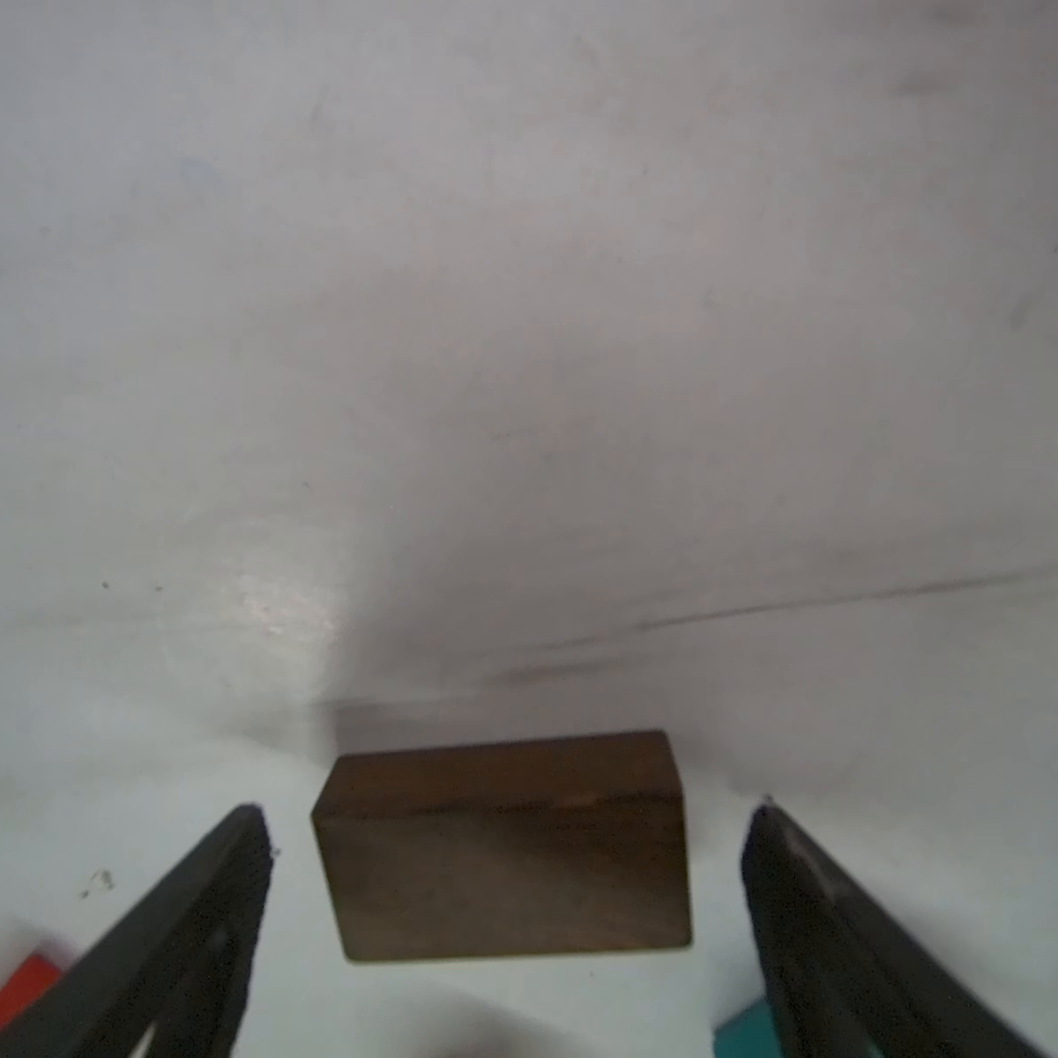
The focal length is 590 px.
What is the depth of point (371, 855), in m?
0.098
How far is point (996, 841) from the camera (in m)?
0.104
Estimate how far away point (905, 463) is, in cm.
8.9
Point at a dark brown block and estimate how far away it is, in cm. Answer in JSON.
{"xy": [515, 846], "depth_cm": 9.6}
